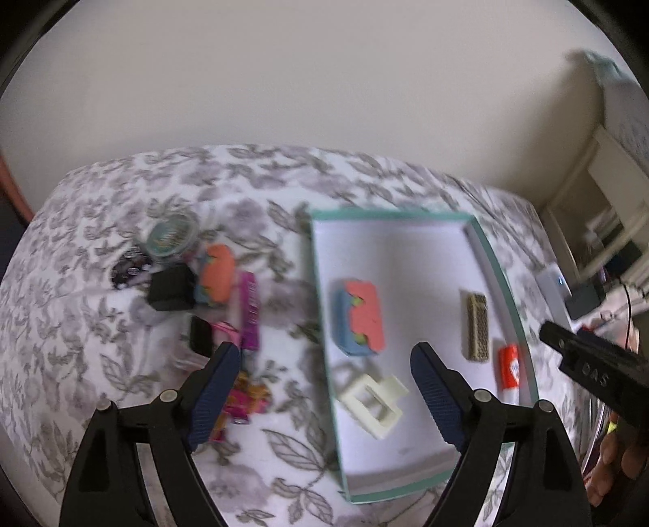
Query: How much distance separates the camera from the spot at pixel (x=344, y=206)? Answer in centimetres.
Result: 32.0 centimetres
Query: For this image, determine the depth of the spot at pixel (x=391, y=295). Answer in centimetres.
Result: 26.0 centimetres
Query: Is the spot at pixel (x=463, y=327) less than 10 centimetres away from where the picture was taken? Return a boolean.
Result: false
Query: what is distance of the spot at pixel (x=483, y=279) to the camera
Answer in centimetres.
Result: 28.1 centimetres
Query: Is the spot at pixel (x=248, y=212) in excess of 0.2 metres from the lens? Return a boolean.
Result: true
